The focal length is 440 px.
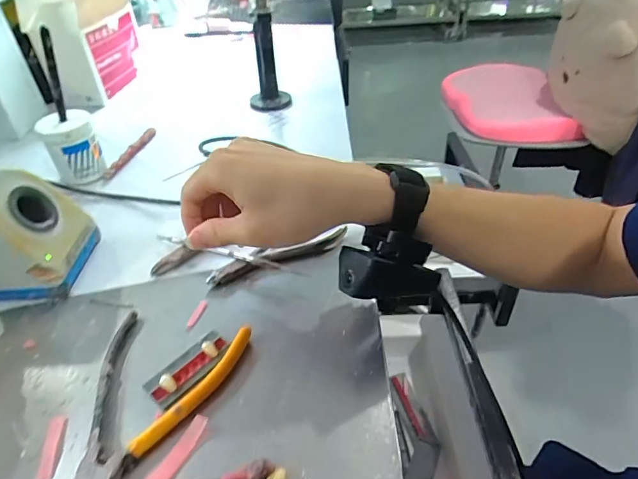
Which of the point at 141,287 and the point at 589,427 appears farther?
the point at 589,427

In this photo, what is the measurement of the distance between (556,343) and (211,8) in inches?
50.41

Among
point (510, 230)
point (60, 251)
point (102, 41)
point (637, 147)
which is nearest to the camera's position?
point (510, 230)

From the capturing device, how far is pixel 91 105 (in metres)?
0.69

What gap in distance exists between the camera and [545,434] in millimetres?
1226

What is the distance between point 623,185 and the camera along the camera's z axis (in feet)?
3.79

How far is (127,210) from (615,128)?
1.17 metres

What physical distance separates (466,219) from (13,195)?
1.129ft

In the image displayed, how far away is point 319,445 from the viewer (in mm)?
260

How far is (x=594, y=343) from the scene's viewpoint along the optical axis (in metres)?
1.09

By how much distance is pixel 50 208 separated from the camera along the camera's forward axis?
36.9 cm

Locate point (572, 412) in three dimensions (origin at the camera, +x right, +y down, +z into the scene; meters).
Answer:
(0.671, 0.457, 1.174)

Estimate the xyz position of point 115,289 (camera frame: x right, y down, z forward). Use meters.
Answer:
(-0.171, 0.042, 0.370)

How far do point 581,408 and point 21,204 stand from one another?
1.31 m

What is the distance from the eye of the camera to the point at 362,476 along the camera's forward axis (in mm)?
246

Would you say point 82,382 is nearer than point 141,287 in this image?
Yes

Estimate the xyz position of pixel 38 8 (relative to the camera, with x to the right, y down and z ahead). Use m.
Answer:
(-0.401, -0.330, 0.630)

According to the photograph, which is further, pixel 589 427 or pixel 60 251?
pixel 589 427

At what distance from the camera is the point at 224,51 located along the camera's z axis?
3.239 feet

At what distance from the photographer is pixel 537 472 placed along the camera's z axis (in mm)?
508

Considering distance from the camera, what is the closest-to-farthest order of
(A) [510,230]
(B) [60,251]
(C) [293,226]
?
(C) [293,226], (A) [510,230], (B) [60,251]

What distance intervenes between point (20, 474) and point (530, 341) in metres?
1.19

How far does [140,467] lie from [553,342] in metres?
1.16
